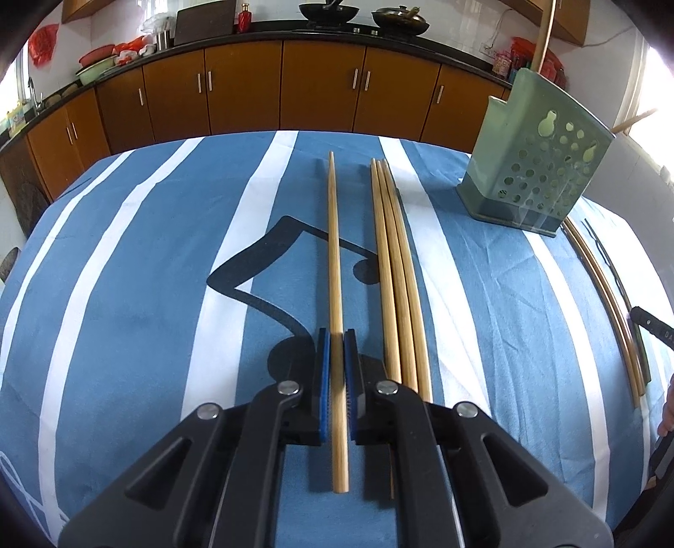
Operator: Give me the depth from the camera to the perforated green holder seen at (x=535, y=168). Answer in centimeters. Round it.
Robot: The perforated green holder seen at (x=535, y=168) sits about 16 cm away.
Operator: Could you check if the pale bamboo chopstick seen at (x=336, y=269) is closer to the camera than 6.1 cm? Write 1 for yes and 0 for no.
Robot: 0
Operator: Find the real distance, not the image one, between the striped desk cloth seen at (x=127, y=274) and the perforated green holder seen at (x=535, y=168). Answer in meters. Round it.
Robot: About 0.33 m apart.
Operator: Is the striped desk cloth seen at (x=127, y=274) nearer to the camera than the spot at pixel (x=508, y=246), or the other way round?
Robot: The striped desk cloth seen at (x=127, y=274) is nearer the lens.
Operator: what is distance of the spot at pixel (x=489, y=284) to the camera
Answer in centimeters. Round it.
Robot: The depth is 16 cm.
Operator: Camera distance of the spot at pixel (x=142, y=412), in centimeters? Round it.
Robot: Approximately 9 cm.
